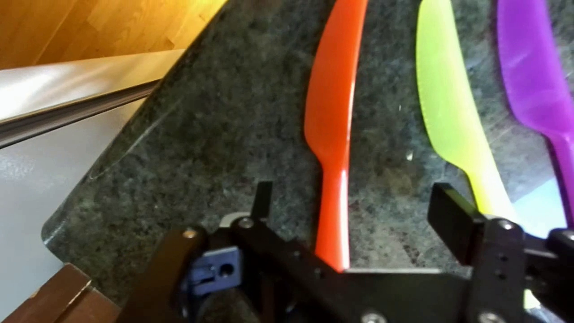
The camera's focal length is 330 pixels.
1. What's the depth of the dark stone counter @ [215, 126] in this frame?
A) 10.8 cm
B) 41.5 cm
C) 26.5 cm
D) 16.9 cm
D
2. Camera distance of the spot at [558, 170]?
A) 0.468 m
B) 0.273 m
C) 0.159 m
C
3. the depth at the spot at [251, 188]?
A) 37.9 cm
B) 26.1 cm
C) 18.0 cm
C
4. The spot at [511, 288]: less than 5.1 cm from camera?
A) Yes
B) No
B
